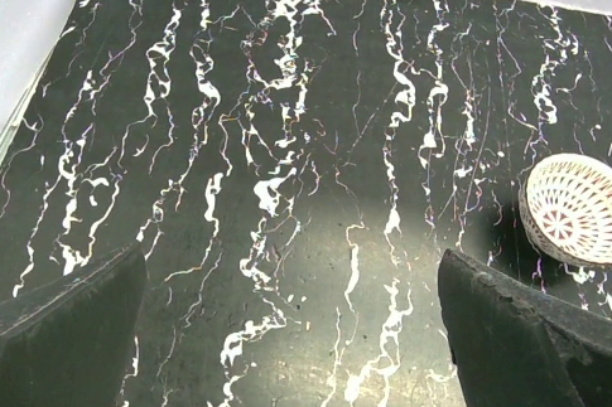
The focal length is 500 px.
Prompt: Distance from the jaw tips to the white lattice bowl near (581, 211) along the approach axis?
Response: 223 millimetres

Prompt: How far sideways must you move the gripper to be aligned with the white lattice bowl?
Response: right: 284 millimetres

